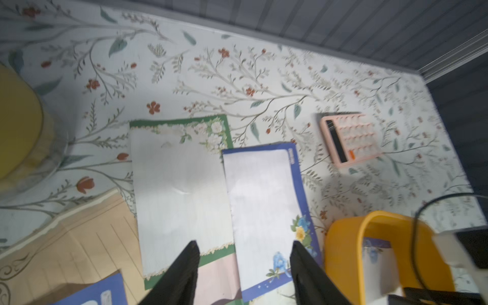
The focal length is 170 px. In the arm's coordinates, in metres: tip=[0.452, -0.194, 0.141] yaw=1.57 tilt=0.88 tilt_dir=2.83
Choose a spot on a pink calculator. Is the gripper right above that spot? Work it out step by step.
Pink calculator: at (348, 130)
Going straight down, the gripper lands at: (208, 234)
Error right in the image: about 0.239 m
Error up in the image: about 0.157 m
Image right, in the arm's axes = (cos(yaw), sin(yaw)) = (cos(1.57), sin(1.57)) = (0.001, 1.000)
Image up, in the arm's axes = (-sin(yaw), cos(yaw)) = (-1.000, 0.001)
Move = error right * image right + error up * image up = 0.239 * (0.001, 1.000) + 0.157 * (-1.000, 0.001) = (-0.157, 0.239) m
New position = tip + move = (0.452, -0.194) + (-0.157, 0.239) = (0.295, 0.045) m
Length of the move = sqrt((-0.157)^2 + 0.239^2) = 0.286 m
Lined up (within 0.02 m)? 0.286 >= 0.02, so no
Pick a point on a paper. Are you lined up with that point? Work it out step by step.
Paper: at (272, 221)
Going straight down, the gripper lands at: (208, 234)
Error right in the image: about 0.086 m
Error up in the image: about 0.013 m
Image right, in the arm's axes = (cos(yaw), sin(yaw)) = (cos(1.57), sin(1.57)) = (0.001, 1.000)
Image up, in the arm's axes = (-sin(yaw), cos(yaw)) = (-1.000, 0.001)
Move = error right * image right + error up * image up = 0.086 * (0.001, 1.000) + 0.013 * (-1.000, 0.001) = (-0.013, 0.086) m
New position = tip + move = (0.452, -0.194) + (-0.013, 0.086) = (0.439, -0.108) m
Length of the move = sqrt((-0.013)^2 + 0.086^2) = 0.087 m
Lined up (within 0.02 m)? 0.087 >= 0.02, so no
